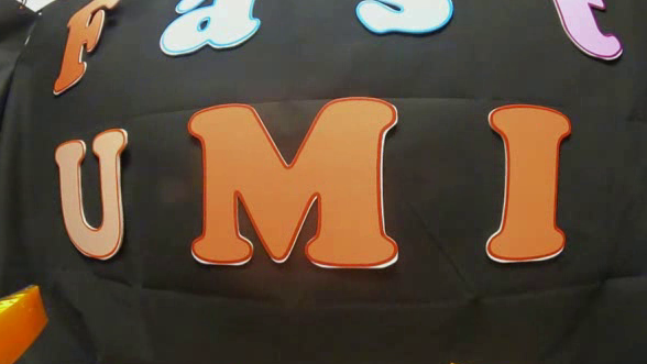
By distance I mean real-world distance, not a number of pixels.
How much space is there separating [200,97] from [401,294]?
523 millimetres

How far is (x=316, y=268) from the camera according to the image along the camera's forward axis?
0.56m

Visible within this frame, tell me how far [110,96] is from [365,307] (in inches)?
27.66

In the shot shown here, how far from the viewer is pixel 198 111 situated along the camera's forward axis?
1.934 ft

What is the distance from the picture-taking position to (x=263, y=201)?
22.17 inches

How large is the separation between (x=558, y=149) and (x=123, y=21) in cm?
96.6

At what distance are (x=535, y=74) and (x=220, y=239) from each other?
2.139ft

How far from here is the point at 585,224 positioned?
0.50m

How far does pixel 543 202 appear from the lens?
1.674ft

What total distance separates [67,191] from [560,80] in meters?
1.06

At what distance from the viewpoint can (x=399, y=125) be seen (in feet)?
1.78

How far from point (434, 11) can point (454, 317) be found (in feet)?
2.09

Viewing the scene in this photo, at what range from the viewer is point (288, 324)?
57.9cm

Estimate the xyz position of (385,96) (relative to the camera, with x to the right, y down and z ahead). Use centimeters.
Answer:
(9.9, -16.0, 55.5)

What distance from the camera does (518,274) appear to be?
518mm

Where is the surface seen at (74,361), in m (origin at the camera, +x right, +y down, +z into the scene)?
(-0.667, 0.503, 0.637)

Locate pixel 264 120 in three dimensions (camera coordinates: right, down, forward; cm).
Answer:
(-9.7, -11.7, 57.5)

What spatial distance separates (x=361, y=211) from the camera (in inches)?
21.27

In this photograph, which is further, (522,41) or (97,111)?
(97,111)
